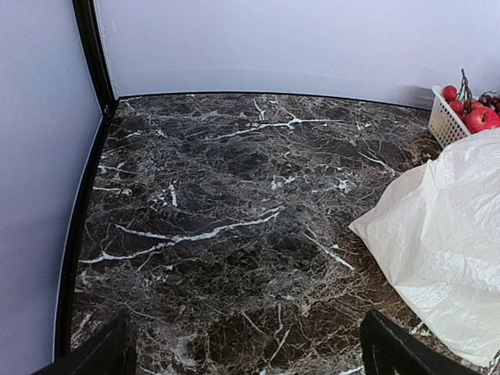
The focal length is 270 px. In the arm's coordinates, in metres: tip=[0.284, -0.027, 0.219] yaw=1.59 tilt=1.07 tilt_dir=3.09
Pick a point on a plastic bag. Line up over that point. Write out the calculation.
Plastic bag: pixel (431, 230)
Where the gripper would land: (227, 351)
Error right in the picture ≈ 0.221 m
Error up in the picture ≈ 0.097 m
Picture right, in the arm's axes = (cos(yaw), sin(yaw)) = (cos(1.59), sin(1.59)) = (-0.019, 1.000)
Picture up, in the arm's axes = (-sin(yaw), cos(yaw)) = (-1.000, -0.019)
Move = error right × picture right + error up × picture up = 0.221 × (-0.019, 1.000) + 0.097 × (-1.000, -0.019) = (-0.101, 0.219) m
Goal = tip + move = (0.284, -0.027) + (-0.101, 0.219) = (0.183, 0.192) m
Distance to move = √((-0.101)² + 0.219²) = 0.241 m
Lined up before moving (within 0.02 m)? 0.241 ≥ 0.02, so no
